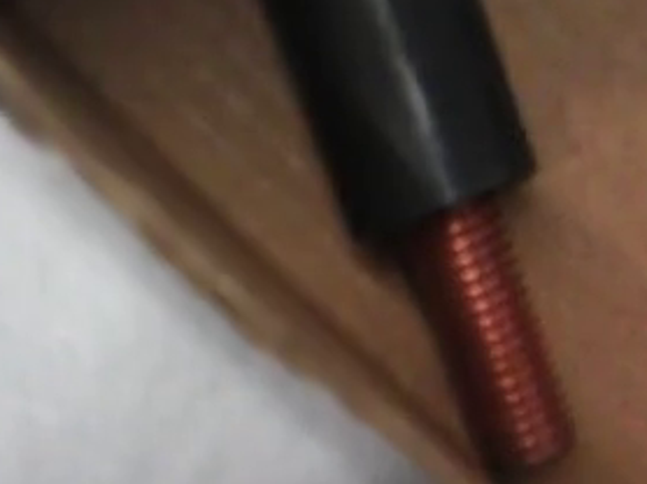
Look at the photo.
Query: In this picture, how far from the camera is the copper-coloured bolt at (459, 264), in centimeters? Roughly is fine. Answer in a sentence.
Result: That's 11cm.
